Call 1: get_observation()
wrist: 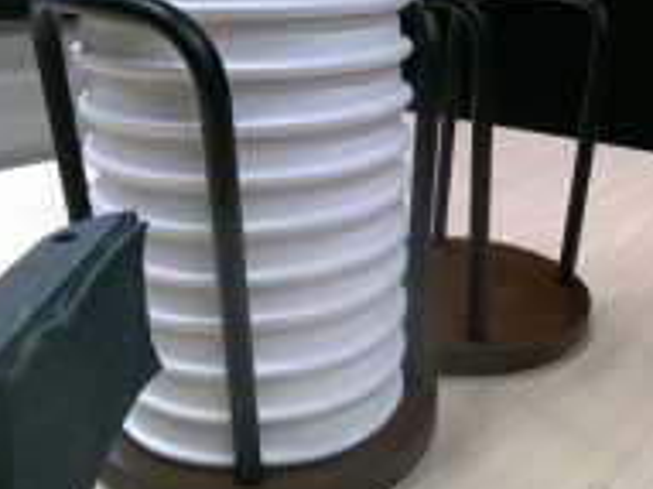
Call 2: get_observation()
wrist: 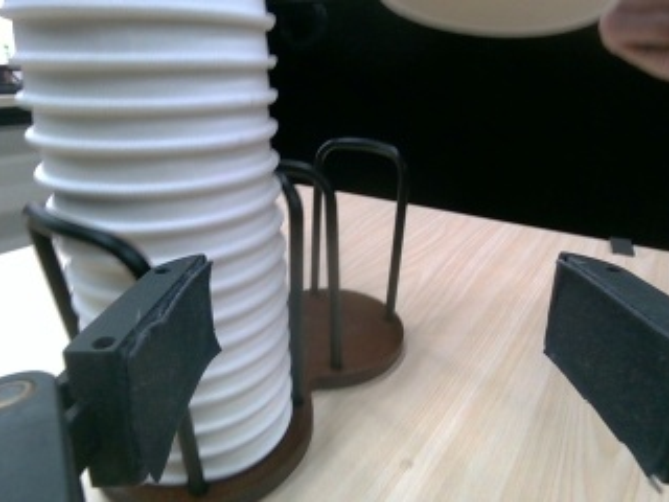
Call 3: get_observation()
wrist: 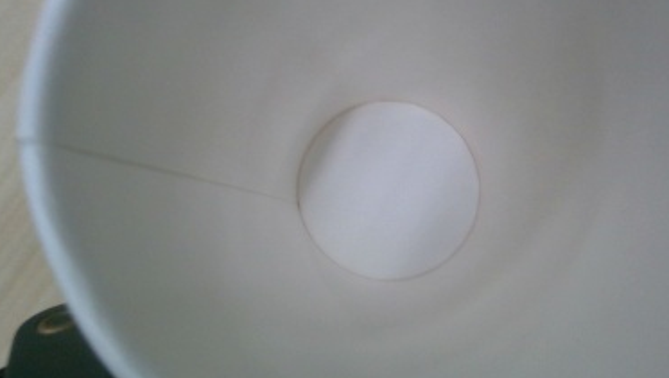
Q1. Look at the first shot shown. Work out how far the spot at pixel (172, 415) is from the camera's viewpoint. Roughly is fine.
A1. approximately 0.19 m

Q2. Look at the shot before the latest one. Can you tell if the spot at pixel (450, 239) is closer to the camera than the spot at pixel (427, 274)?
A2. no

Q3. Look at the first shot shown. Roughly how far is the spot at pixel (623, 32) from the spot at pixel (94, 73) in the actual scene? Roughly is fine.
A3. approximately 1.08 m

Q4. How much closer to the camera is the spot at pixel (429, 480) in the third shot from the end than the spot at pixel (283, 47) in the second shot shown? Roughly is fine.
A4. 1.23 m

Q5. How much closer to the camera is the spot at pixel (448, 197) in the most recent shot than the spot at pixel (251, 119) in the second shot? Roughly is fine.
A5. 0.03 m

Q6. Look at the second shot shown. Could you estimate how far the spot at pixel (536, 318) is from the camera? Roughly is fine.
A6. approximately 0.34 m

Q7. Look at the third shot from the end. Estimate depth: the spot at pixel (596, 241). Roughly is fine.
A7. approximately 0.38 m

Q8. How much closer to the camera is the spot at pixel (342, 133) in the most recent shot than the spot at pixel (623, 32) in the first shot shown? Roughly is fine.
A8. 0.97 m

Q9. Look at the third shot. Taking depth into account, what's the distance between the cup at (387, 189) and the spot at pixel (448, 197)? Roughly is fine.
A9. approximately 0.02 m

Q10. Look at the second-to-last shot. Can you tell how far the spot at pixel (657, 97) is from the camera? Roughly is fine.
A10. approximately 0.76 m

